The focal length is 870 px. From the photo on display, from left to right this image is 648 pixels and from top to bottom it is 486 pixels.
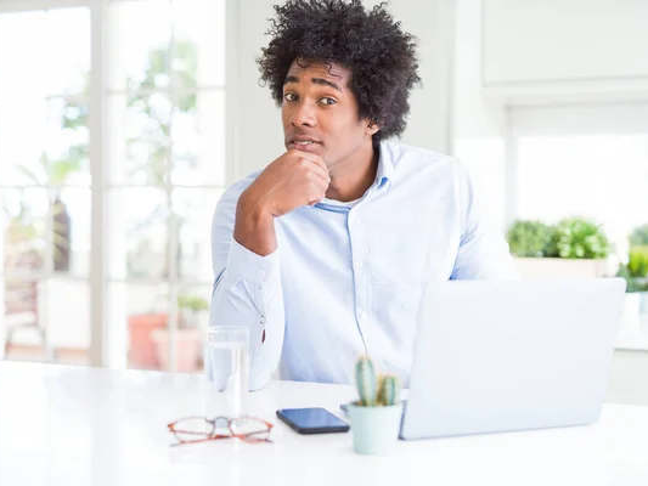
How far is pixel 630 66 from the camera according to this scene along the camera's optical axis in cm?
285

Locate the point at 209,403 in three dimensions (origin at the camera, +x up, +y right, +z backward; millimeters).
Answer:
(-249, -176, -1348)

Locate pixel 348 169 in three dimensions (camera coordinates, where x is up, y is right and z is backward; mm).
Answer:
(181, 60, -2146)

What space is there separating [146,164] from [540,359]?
2.82 meters

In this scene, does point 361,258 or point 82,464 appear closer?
point 82,464

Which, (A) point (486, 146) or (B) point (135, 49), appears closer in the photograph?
(A) point (486, 146)

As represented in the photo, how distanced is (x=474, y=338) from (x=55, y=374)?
38.0 inches

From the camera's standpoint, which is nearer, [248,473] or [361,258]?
[248,473]

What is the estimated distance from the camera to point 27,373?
6.07ft

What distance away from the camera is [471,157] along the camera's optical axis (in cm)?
305

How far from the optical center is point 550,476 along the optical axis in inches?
44.4

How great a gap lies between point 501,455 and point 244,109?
2336mm

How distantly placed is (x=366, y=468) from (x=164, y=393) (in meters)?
0.60

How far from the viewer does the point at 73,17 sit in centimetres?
397

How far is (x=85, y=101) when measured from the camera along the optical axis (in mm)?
3916

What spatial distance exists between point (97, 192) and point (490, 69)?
1817mm

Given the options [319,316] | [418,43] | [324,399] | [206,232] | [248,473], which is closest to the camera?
[248,473]

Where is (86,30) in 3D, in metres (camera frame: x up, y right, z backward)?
(0.96, -1.07, -3.96)

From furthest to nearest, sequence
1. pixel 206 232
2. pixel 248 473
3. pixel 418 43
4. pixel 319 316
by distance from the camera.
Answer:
pixel 206 232 > pixel 418 43 > pixel 319 316 > pixel 248 473

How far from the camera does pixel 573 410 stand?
137cm

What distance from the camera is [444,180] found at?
6.90 feet

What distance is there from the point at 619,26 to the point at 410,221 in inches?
50.6

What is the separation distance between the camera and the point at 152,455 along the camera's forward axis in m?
1.23
